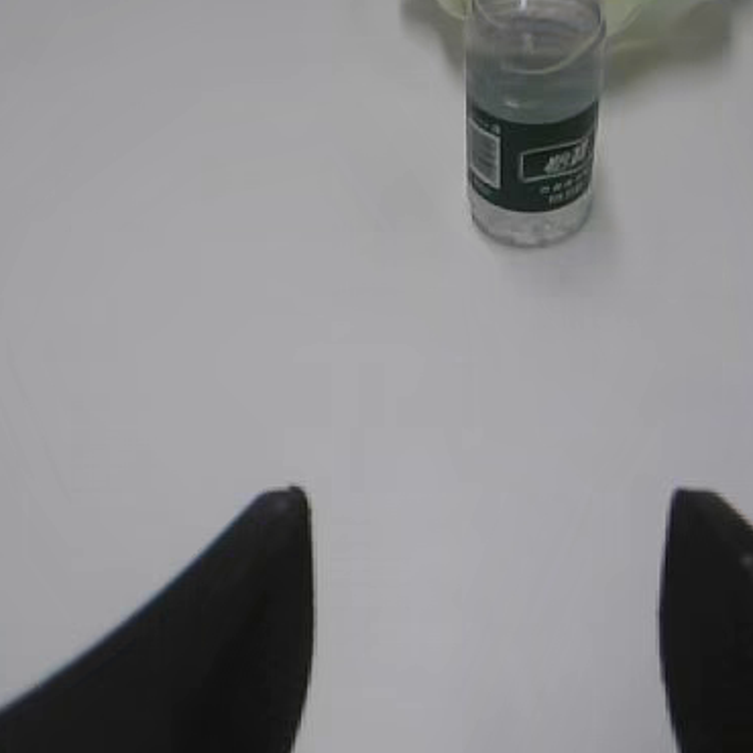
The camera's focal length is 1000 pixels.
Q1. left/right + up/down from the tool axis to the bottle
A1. Move 24mm to the right and 30mm up to align with the bottle.

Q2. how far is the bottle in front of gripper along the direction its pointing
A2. That'd be 305mm.

